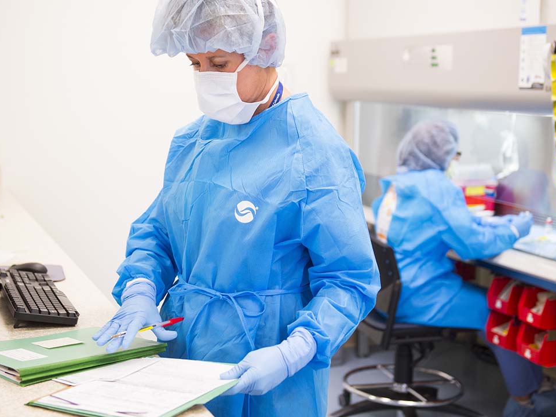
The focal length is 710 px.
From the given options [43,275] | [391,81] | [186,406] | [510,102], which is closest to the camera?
[186,406]

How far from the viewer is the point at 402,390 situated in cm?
283

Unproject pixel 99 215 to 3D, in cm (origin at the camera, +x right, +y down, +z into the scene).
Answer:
(-87, 3, 344)

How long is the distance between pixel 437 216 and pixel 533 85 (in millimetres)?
637

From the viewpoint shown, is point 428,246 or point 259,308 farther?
point 428,246

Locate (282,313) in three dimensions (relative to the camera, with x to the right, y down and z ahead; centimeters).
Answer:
(1, 20, 133)

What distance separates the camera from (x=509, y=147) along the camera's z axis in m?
3.05

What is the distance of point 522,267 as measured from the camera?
2432 mm

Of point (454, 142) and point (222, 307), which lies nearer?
point (222, 307)

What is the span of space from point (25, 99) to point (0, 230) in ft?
3.24

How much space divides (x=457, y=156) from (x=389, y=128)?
0.77m

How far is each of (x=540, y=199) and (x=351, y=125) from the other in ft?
3.88

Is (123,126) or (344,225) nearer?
(344,225)

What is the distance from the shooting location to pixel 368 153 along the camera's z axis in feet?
12.5

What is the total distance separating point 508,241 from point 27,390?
1.94 m

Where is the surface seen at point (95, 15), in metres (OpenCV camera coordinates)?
(-0.85, -0.90, 3.30)

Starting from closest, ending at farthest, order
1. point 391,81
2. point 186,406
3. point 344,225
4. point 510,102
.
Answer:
point 186,406
point 344,225
point 510,102
point 391,81

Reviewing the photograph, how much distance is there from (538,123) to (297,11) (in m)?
1.37

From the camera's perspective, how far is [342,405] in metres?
3.02

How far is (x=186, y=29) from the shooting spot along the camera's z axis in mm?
1286

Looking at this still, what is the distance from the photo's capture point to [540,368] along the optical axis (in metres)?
2.79

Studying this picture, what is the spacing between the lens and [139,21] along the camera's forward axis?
3.35 m

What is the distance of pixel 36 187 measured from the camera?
3.32m
